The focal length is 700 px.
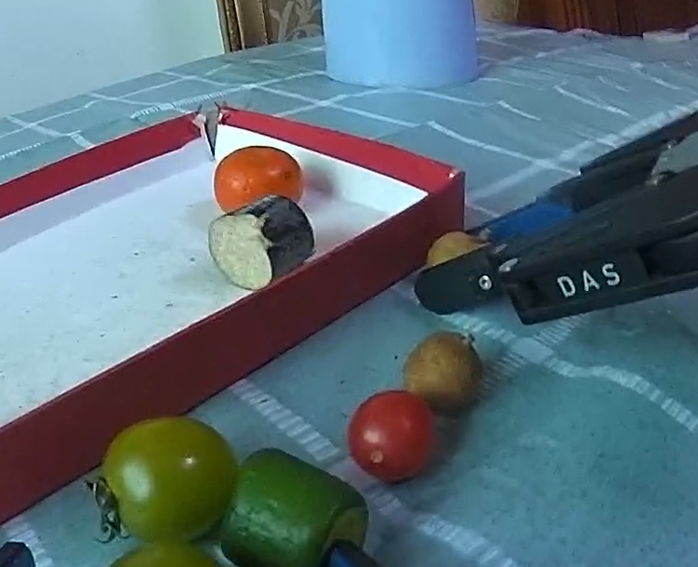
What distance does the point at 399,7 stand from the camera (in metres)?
0.600

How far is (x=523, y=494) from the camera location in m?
0.184

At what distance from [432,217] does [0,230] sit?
0.728ft

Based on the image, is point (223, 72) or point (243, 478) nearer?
point (243, 478)

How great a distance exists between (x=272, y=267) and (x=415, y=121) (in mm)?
282

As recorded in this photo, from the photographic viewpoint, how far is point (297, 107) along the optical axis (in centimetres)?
56.3

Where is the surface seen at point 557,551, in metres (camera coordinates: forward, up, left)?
(0.164, -0.065, -0.057)

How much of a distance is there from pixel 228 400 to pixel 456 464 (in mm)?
81

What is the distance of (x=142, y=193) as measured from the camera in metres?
0.394

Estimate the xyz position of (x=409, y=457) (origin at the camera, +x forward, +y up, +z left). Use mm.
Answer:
(190, -48, -18)

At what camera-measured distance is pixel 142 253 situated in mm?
328

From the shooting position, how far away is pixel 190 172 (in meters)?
0.420

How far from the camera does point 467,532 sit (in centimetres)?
17.2

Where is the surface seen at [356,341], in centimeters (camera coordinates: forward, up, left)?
(26.2, -2.2, -0.3)

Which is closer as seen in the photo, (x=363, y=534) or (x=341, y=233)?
(x=363, y=534)

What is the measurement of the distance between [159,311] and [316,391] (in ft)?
0.279

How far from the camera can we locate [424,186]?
34.1 cm

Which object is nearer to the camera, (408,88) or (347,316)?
(347,316)

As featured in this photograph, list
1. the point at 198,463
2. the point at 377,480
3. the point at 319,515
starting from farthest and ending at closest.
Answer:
1. the point at 377,480
2. the point at 198,463
3. the point at 319,515

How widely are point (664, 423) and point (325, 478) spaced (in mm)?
121

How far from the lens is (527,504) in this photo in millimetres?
180

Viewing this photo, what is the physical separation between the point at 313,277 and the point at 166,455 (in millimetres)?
100

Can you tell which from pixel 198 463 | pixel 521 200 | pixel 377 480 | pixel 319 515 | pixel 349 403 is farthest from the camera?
pixel 521 200
